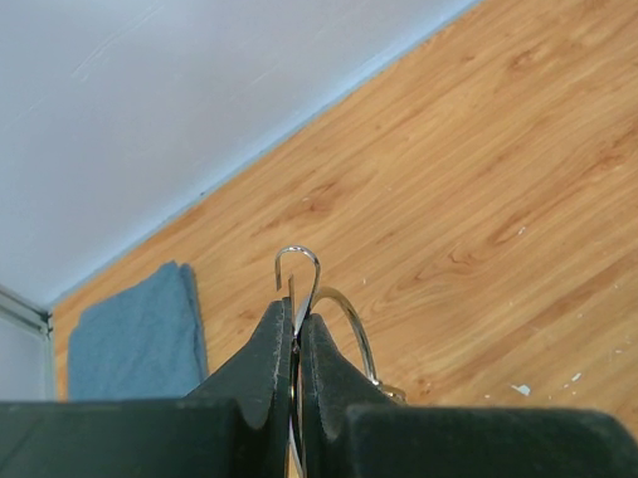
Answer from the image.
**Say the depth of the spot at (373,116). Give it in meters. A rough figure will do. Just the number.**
0.68

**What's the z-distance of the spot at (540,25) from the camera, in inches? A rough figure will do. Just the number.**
25

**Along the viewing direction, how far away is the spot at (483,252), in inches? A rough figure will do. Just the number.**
19

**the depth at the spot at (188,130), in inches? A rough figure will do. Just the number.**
27

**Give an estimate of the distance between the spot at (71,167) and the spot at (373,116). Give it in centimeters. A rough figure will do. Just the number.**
42

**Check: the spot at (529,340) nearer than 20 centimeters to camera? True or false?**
false

